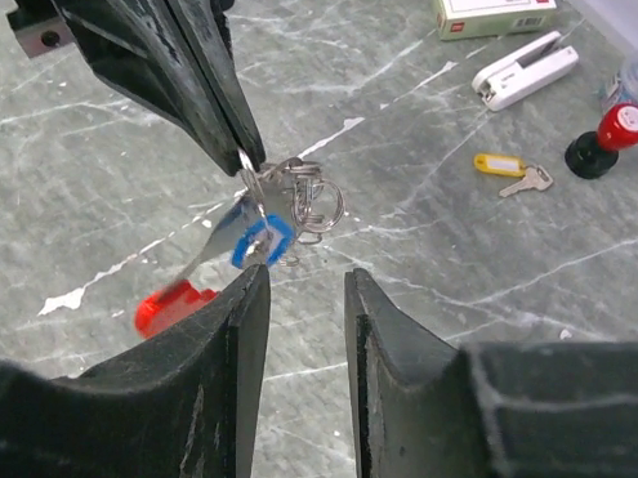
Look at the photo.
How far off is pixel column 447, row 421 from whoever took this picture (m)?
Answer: Estimated at 0.040 m.
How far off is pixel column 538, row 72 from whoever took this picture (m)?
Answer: Estimated at 0.465 m.
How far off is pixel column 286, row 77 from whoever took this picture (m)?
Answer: Estimated at 0.490 m.
